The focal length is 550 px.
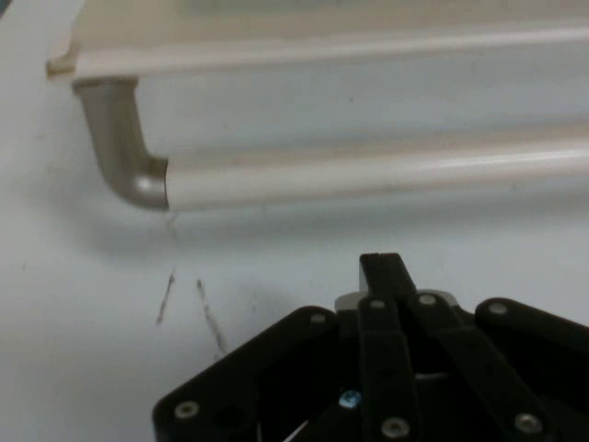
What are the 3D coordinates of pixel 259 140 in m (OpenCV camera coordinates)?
(-0.020, -0.045, 0.312)

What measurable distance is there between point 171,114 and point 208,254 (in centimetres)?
9.3

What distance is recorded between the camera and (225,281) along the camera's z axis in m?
0.276

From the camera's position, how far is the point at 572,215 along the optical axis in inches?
11.28

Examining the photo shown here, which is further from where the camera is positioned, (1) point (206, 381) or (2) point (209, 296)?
(2) point (209, 296)

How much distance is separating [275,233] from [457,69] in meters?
0.151

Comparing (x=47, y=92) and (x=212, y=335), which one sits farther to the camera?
(x=47, y=92)

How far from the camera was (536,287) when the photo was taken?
0.887 feet

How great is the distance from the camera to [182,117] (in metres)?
0.322

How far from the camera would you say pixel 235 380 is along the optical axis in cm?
11.8

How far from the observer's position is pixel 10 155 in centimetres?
31.6

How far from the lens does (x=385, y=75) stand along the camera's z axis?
0.332 m

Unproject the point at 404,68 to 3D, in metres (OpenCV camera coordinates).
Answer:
(0.065, -0.091, 0.334)

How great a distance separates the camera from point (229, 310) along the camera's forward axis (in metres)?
0.270

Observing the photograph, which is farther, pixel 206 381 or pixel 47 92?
pixel 47 92

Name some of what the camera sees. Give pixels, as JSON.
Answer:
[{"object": "oven door handle", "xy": [369, 171]}]

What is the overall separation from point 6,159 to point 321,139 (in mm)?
176

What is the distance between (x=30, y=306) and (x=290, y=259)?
0.422 feet
